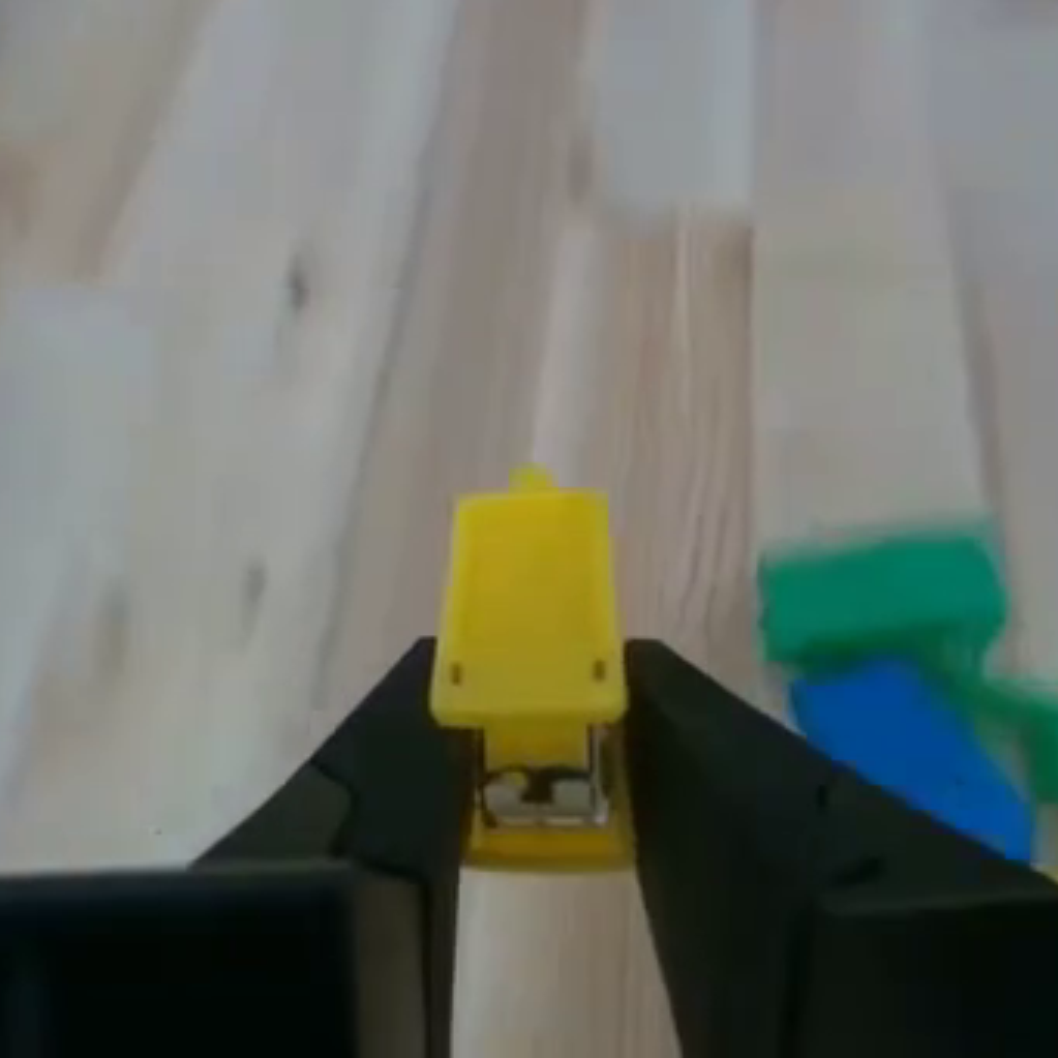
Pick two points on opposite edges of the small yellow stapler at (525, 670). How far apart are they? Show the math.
Physical span ~ 1.7 cm
Edges: (431, 674), (623, 666)
Apparent span = sqrt((623 - 431)**2 + (674 - 666)**2) = 192 px
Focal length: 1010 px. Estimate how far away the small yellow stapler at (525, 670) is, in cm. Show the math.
Distance from the camera = focal length * physical span / apparent span = 1010 * 1.7 / 192 = 8.9 cm
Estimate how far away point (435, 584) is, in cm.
19.2
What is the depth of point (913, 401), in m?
0.201
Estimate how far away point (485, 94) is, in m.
0.259
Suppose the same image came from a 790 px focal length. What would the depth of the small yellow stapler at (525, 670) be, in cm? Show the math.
Distance from the camera = focal length * physical span / apparent span = 790 * 1.7 / 192 = 7.0 cm
